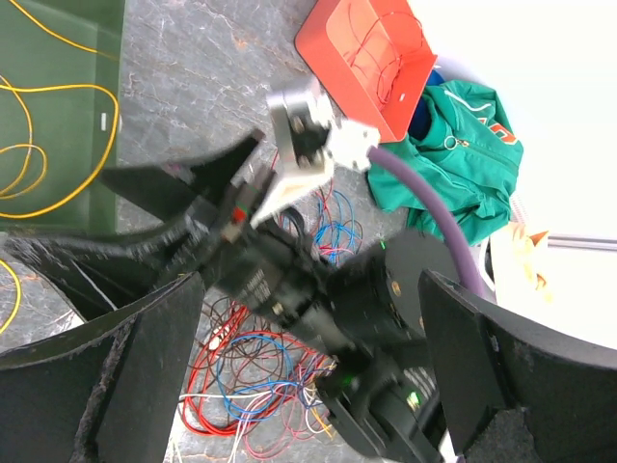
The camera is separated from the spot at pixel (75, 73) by 12.4 in.
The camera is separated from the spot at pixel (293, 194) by 7.9 in.
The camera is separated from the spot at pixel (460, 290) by 4.6 in.
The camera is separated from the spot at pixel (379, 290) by 7.0 in.
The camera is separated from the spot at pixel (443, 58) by 26.6 in.
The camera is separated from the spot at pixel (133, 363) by 3.6 in.
